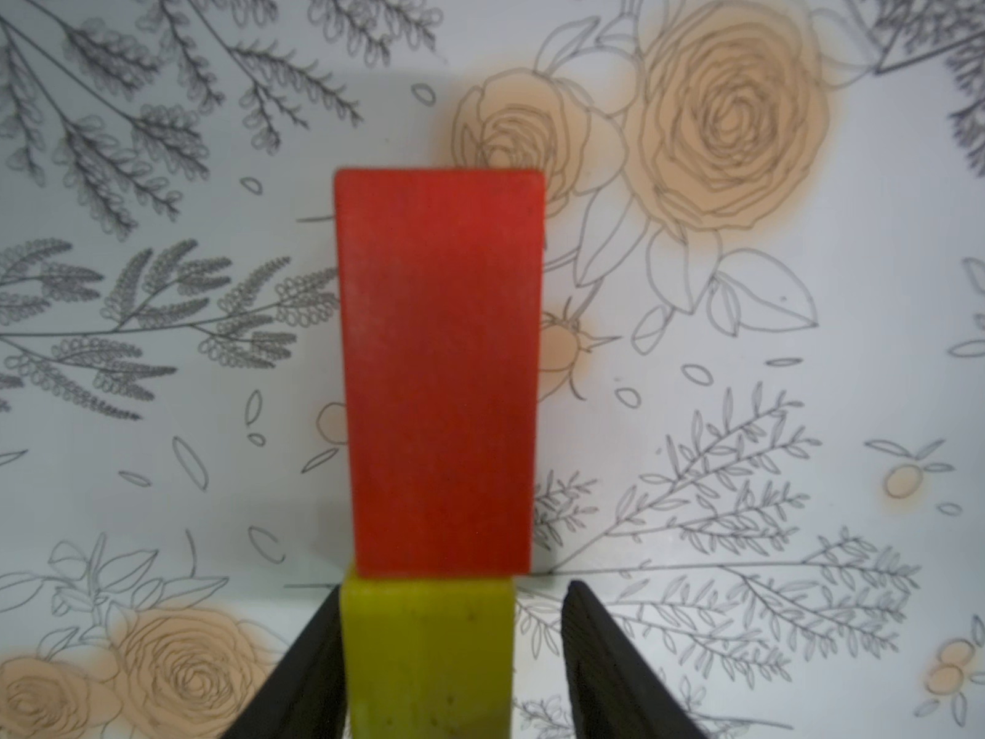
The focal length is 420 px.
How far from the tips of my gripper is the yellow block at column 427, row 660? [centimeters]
2.4 centimeters
